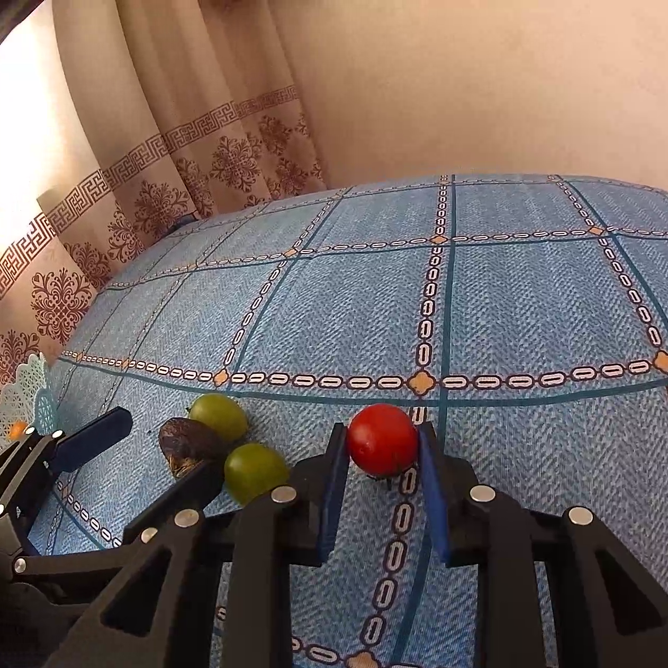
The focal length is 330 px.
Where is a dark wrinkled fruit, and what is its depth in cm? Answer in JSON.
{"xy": [187, 443], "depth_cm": 12.3}
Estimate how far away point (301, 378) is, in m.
0.174
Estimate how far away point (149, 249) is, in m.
0.421
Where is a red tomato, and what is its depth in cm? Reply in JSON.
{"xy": [381, 433], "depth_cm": 11.1}
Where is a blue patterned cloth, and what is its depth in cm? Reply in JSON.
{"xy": [587, 340], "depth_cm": 14.2}
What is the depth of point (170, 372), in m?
0.203
